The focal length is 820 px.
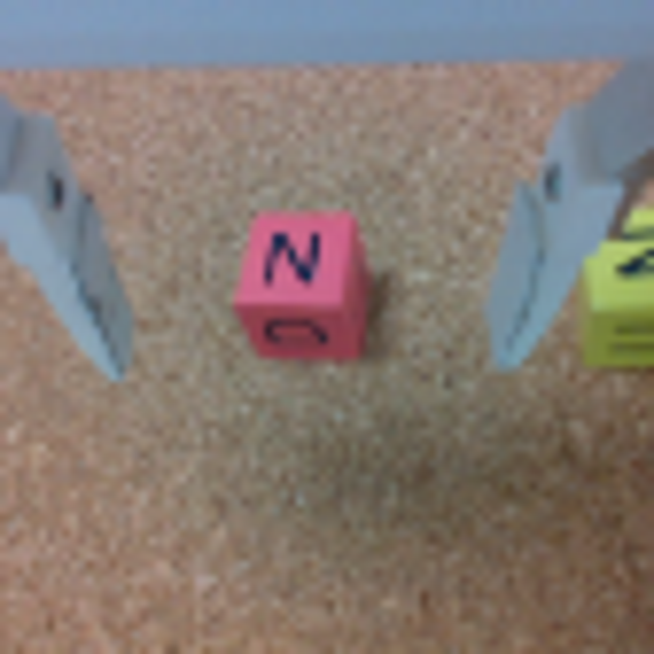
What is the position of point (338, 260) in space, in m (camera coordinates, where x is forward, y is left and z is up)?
(0.250, -0.001, 0.021)

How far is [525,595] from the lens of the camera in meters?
0.224

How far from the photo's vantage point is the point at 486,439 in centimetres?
24.9

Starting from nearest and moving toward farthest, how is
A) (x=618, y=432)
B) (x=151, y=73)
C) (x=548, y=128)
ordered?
1. (x=618, y=432)
2. (x=548, y=128)
3. (x=151, y=73)

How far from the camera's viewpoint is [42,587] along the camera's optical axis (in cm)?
25.1

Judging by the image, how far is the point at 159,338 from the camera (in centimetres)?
29.0

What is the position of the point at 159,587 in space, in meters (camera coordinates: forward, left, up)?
(0.244, 0.052, -0.077)

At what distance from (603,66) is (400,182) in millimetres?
91

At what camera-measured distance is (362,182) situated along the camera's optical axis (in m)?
0.311

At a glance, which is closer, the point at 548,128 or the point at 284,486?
the point at 284,486

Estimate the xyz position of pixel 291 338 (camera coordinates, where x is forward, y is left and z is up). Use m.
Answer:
(0.263, 0.014, -0.003)

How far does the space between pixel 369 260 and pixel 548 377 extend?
7.6 centimetres

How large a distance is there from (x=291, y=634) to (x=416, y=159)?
0.176 meters

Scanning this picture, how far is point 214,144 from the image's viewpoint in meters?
0.336

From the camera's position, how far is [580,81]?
31.6 cm

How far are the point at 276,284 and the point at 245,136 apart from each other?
0.355ft

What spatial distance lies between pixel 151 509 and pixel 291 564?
49mm

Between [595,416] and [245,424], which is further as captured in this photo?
[245,424]

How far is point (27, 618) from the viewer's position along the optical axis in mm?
247

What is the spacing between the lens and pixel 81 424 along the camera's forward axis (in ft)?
0.912

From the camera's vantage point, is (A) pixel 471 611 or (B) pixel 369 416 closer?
(A) pixel 471 611

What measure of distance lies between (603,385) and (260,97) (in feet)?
0.612

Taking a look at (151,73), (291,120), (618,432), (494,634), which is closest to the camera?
(494,634)
